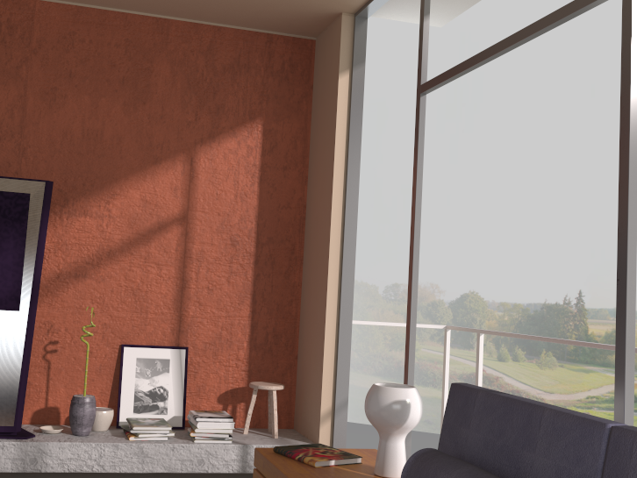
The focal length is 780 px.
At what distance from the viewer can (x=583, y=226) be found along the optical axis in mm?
20795

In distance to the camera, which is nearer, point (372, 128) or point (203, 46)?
point (203, 46)

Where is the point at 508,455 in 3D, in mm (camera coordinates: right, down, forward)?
(564, 645, 2377)

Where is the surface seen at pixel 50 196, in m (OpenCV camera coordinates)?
(-1.70, -0.27, 4.83)

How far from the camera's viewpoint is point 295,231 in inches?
224

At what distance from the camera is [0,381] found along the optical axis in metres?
4.58

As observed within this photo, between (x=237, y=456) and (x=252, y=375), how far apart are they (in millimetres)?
757

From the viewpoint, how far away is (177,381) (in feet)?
17.5

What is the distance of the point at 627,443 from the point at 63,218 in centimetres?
413

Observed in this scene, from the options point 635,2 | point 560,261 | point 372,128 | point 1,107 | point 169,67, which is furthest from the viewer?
point 372,128

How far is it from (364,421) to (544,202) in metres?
7.88

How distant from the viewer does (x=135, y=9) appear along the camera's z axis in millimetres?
5363

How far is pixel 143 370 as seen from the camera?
526cm

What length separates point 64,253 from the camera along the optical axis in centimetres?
518

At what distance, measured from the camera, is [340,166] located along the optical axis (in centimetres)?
521

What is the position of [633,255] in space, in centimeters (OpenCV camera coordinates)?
(102, 5, 262)

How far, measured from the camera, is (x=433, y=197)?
22.3 metres

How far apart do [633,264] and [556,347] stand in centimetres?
1906

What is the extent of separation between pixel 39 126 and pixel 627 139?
3.89 m

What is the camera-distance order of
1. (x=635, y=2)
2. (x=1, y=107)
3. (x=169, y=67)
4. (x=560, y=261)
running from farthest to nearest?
(x=560, y=261) → (x=169, y=67) → (x=1, y=107) → (x=635, y=2)

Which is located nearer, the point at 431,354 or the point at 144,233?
the point at 144,233

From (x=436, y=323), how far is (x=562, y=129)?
6233 mm

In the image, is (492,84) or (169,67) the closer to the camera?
(169,67)
